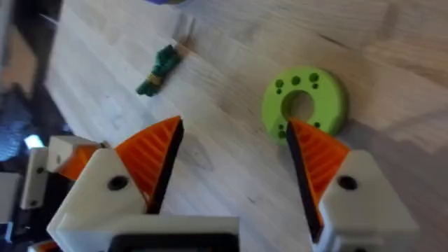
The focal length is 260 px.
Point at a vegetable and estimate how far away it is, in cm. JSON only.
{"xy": [160, 70], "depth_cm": 42.7}
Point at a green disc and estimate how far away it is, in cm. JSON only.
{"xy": [304, 103], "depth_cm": 29.0}
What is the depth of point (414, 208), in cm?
23.1
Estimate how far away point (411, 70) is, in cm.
22.9
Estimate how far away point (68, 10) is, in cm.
75.5
